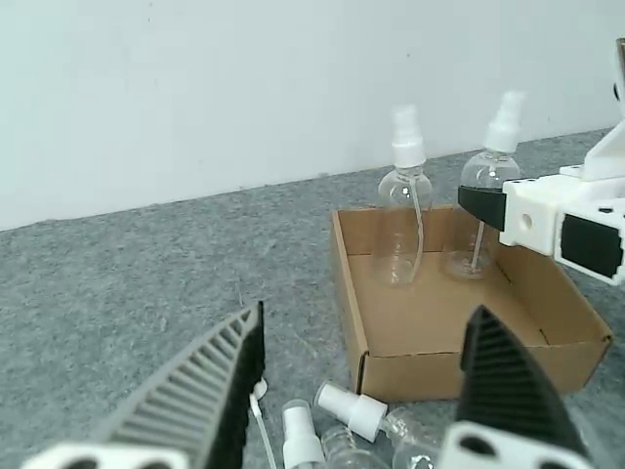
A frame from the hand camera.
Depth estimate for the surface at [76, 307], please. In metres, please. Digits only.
0.358
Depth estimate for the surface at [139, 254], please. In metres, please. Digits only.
0.413
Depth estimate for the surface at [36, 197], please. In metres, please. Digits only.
0.445
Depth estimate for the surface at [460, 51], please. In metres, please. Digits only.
0.507
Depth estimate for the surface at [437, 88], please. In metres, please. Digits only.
0.525
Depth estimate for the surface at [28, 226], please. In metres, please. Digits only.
0.450
